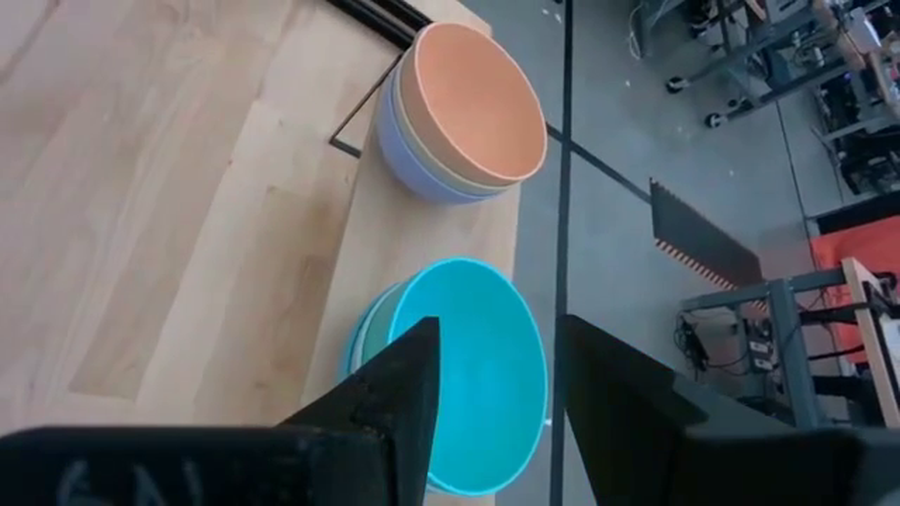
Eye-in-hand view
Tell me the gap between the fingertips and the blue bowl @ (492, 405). 28.1 centimetres
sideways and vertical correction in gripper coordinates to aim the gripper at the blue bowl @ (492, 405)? 2.3 centimetres right, 18.7 centimetres down
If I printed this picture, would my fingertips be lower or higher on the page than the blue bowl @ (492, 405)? higher
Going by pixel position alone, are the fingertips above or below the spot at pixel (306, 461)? above
